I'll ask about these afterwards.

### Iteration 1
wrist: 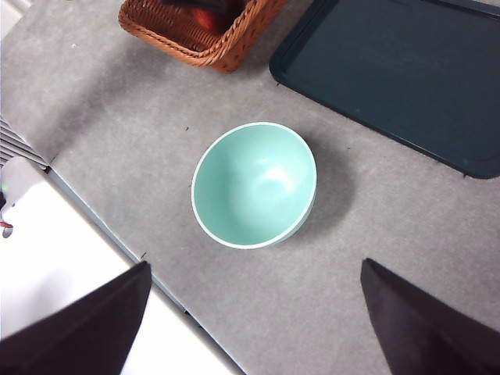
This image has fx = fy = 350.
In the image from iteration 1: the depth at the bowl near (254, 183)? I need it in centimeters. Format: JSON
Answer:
{"estimate_cm": 36.9}

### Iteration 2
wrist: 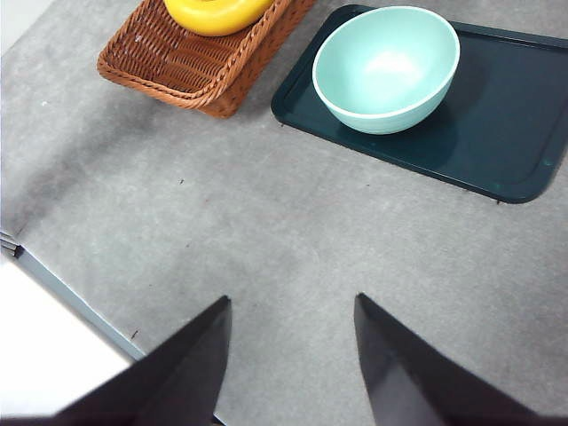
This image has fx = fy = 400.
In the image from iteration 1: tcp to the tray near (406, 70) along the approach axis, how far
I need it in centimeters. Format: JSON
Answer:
{"estimate_cm": 27.0}

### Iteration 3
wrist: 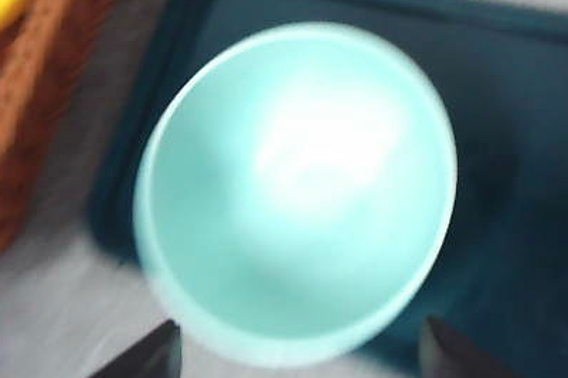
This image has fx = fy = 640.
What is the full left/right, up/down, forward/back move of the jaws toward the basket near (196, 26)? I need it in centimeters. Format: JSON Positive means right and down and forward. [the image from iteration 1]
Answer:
{"right_cm": -8.1, "down_cm": -10.0, "forward_cm": 42.0}
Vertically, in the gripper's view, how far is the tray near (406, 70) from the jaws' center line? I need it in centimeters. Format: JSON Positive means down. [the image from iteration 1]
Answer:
{"down_cm": -5.2}
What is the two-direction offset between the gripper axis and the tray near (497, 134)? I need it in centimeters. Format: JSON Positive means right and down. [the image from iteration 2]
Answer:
{"right_cm": 17.1, "down_cm": -1.1}
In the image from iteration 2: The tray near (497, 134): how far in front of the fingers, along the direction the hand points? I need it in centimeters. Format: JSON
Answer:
{"estimate_cm": 23.1}
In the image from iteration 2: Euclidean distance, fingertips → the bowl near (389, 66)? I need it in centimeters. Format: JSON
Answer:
{"estimate_cm": 32.4}
